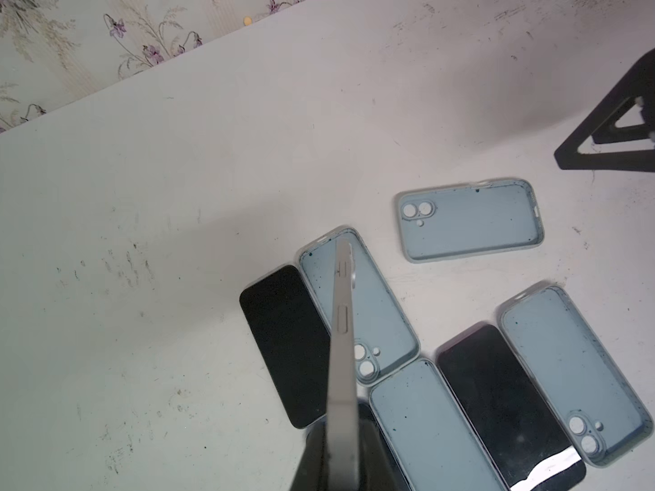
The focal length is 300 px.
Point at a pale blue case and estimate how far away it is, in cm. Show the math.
Location: (585, 389)
Endpoints: (542, 393), (606, 351)
Span in the image = √((606 − 542)² + (393 − 351)²) = 77 px
Real span ≈ 7.6 cm
Depth = focal length × real span / span in the image = 300 × 7.6 / 77 = 29.6 cm
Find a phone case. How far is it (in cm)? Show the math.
Location: (480, 218)
Endpoints: (399, 229), (538, 210)
Span in the image = √((538 − 399)² + (229 − 210)²) = 140 px
Real span ≈ 15.6 cm
Depth = focal length × real span / span in the image = 300 × 15.6 / 140 = 33.4 cm
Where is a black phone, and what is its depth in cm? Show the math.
Location: (534, 455)
Endpoints: (478, 435), (541, 395)
Span in the image = √((541 − 478)² + (435 − 395)²) = 75 px
Real span ≈ 7.0 cm
Depth = focal length × real span / span in the image = 300 × 7.0 / 75 = 28.0 cm
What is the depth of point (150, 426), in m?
0.312
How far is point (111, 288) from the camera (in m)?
0.349
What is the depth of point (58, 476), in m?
0.307
